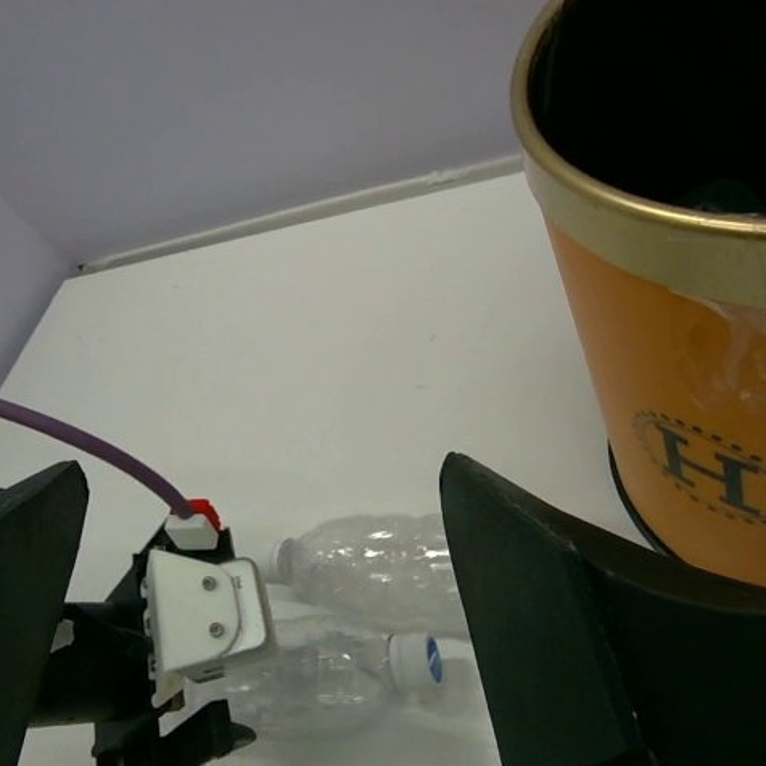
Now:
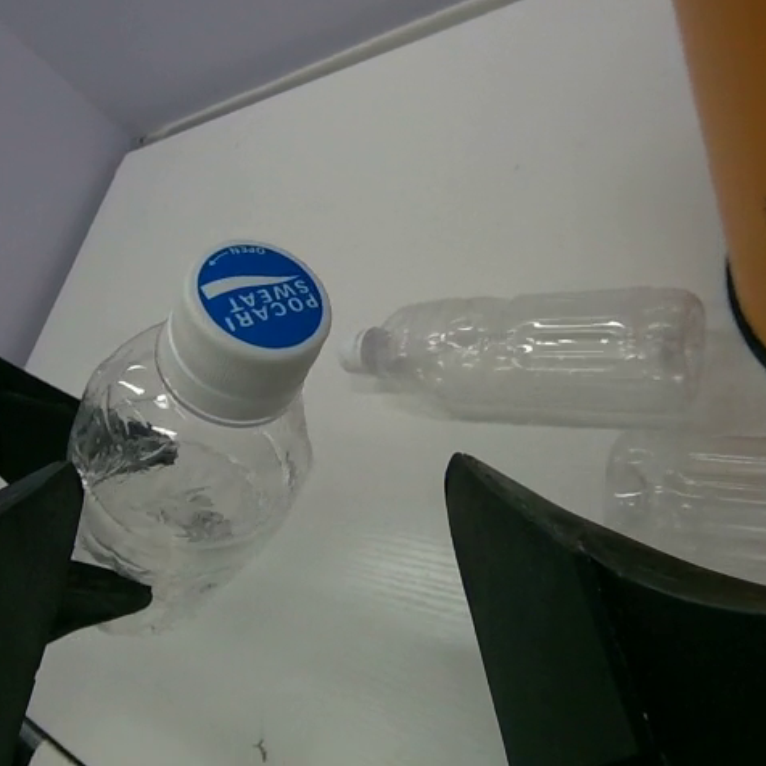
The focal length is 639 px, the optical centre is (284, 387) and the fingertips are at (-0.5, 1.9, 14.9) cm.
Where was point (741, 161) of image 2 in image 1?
[613, 389]
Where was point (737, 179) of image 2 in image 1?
[612, 399]
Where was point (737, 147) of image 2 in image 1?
[610, 379]
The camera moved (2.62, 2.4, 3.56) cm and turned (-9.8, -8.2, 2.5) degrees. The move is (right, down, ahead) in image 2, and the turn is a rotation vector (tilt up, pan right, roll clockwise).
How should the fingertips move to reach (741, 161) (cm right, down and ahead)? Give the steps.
Same point in image 1: (613, 389)
Lens distortion: small
Corrected for the turn = (613, 389) rotated by (9.8, 8.2, -2.5) degrees = (743, 255)
Shift in y = 255 − 161 = 94 px
Pixels from centre = 255 − 387 = -132 px
Depth = (focal length × move down − pixels from centre × move ahead) ÷ shift = (639 × 2.4 − (-132) × 3.56) ÷ 94 = (1533.6 − (-469.92)) ÷ 94 = 2003.52 ÷ 94 = 21.3 cm
Right of the camera ≈ 15.5 cm
Down from the camera ≈ -7.7 cm
Offset = (right, down, depth) − fingertips = (15.5, -7.7, 21.3) − (-0.5, 1.9, 14.9) = (16.0, -9.6, 6.4) cm
Between the fingers? no
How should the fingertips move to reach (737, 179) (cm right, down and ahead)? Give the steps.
Same point in image 1: (612, 399)
Lens distortion: small
Corrected for the turn = (612, 399) rotated by (9.8, 8.2, -2.5) degrees = (741, 267)
Shift in y = 267 − 179 = 88 px
Pixels from centre = 267 − 387 = -120 px
Depth = (focal length × move down − pixels from centre × move ahead) ÷ shift = (639 × 2.4 − (-120) × 3.56) ÷ 88 = (1533.6 − (-427.2)) ÷ 88 = 1960.8 ÷ 88 = 22.3 cm
Right of the camera ≈ 16.1 cm
Down from the camera ≈ -7.4 cm
Offset = (right, down, depth) − fingertips = (16.1, -7.4, 22.3) − (-0.5, 1.9, 14.9) = (16.6, -9.3, 7.4) cm
Between the fingers? no
